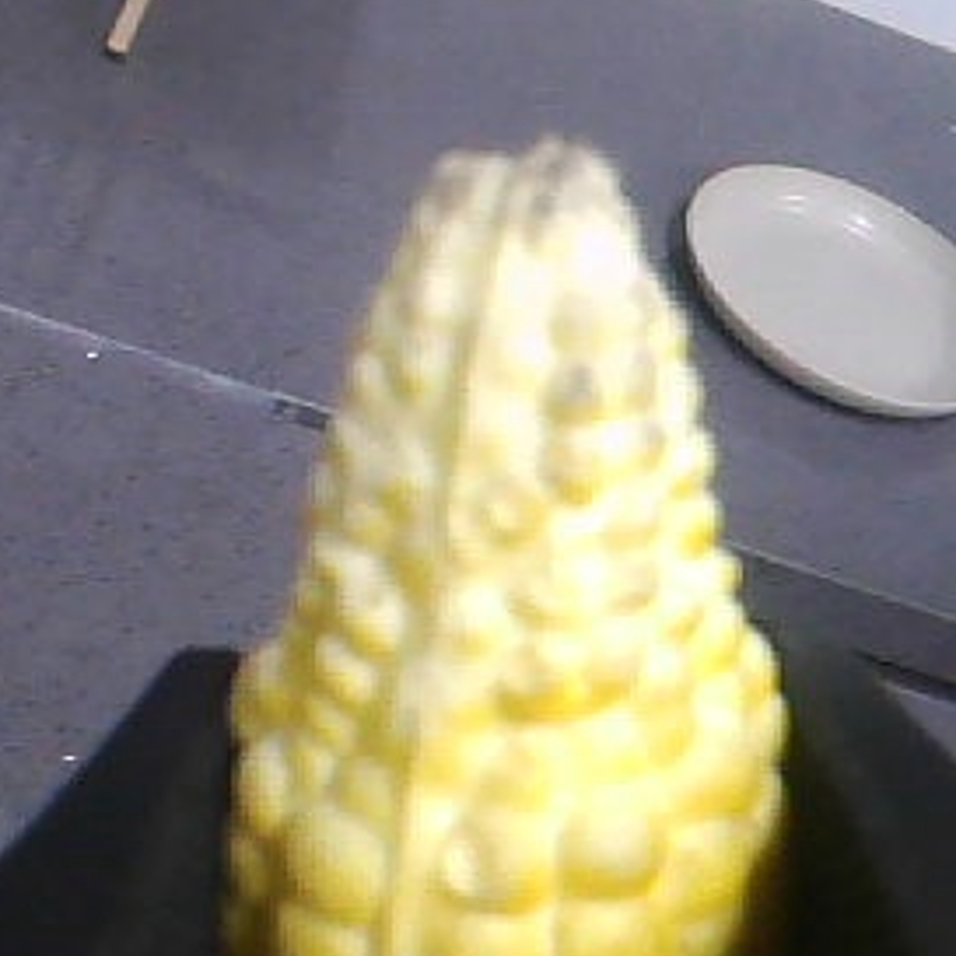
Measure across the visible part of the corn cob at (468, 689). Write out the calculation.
Actual size ≈ 3.2 cm
Opposite edges: (239, 679), (782, 704)
Size in the image = √((782 - 239)² + (704 - 679)²) = 544 px
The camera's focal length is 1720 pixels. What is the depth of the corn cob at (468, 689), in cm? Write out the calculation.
Distance = focal length × actual size / size in the image = 1720 × 3.2 / 544 = 10.1 cm
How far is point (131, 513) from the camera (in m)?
0.690
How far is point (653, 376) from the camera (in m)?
0.095
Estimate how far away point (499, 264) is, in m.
0.095
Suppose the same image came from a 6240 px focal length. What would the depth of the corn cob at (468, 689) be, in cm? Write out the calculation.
Distance = focal length × actual size / size in the image = 6240 × 3.2 / 544 = 36.7 cm
